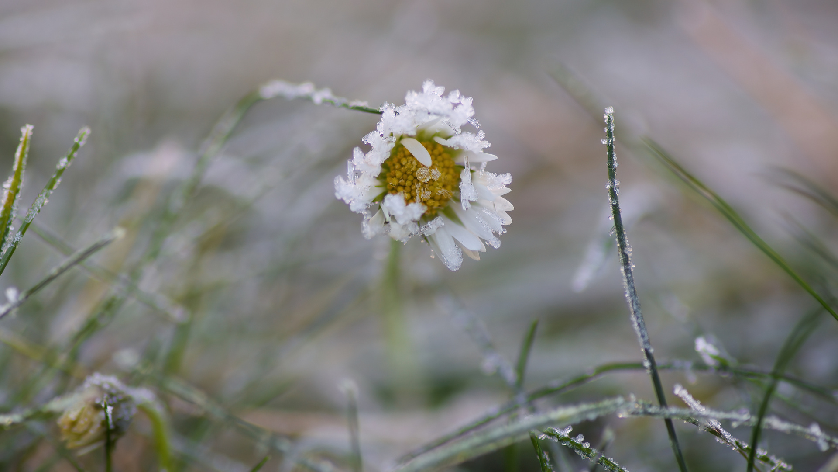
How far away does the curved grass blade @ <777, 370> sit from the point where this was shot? 5.0 cm
